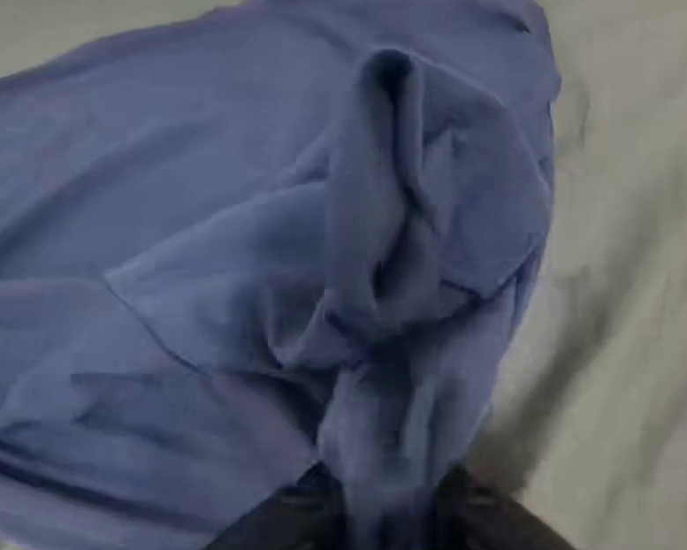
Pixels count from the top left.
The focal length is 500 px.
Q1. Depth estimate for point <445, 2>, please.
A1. It's about 0.248 meters away.

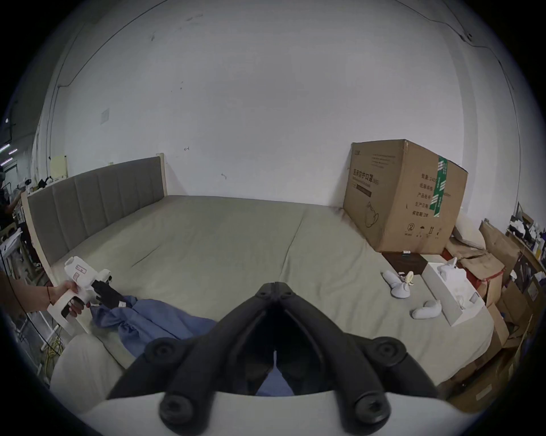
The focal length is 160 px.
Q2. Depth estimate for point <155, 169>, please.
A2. It's about 1.060 meters away.

